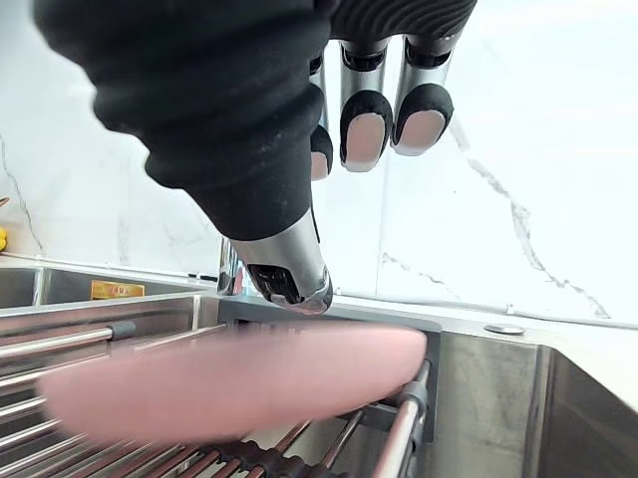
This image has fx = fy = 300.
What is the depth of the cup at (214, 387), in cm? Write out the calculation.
True span ~ 15.7 cm
Endpoints: (49, 414), (423, 355)
Apparent span = sqrt((423 - 49)**2 + (414 - 355)**2) = 379 px
Distance = focal length * true span / apparent span = 300 * 15.7 / 379 = 12.4 cm
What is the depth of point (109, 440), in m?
0.110
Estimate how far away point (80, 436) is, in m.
0.107
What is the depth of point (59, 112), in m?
0.743
